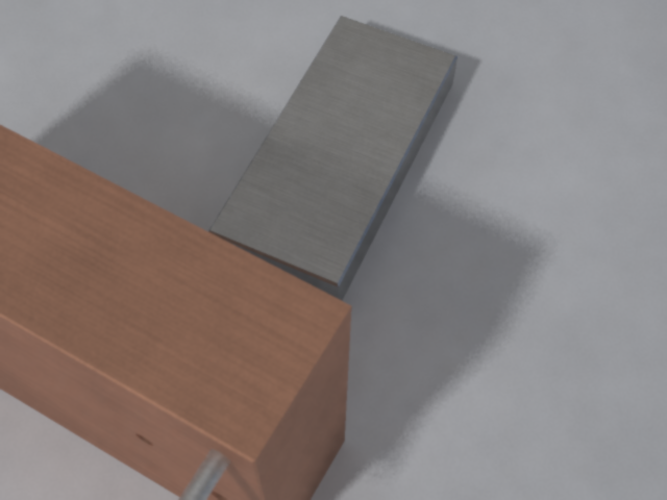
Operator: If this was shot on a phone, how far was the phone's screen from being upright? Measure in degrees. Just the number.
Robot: 61
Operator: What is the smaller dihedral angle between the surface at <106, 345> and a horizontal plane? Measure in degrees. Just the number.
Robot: 0
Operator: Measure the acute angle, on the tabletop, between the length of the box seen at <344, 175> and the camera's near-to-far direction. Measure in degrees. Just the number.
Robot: 24
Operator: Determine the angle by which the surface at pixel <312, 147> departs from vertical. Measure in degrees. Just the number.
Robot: 90
